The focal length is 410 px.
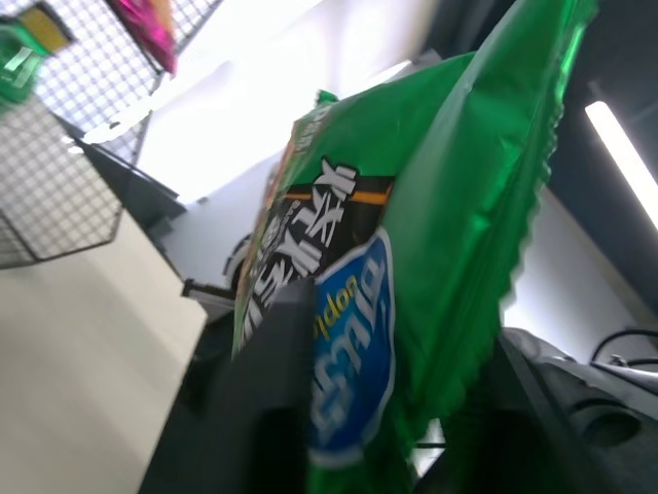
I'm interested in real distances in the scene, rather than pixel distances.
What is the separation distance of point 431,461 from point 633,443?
0.753ft

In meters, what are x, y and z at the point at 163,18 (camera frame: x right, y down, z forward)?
(-0.138, -0.196, 0.335)

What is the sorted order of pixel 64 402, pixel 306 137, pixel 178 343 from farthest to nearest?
pixel 178 343 > pixel 64 402 > pixel 306 137

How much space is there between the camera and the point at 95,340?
1.301 feet

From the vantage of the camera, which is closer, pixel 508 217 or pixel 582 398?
pixel 508 217

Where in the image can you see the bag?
(412, 256)

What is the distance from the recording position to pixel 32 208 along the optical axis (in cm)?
44.7

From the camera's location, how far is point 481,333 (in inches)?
2.50

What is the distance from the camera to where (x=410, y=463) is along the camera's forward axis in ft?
0.231

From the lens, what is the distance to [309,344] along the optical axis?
68mm

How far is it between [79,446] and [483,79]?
0.353 m

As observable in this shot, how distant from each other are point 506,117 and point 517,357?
1.58 inches

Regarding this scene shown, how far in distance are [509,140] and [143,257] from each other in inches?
27.40

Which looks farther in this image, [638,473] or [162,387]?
[162,387]

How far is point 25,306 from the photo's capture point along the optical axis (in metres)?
0.338

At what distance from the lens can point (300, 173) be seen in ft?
0.461

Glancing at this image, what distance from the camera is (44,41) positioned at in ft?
1.013

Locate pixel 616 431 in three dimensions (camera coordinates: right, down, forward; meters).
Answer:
(0.186, 0.117, 0.256)
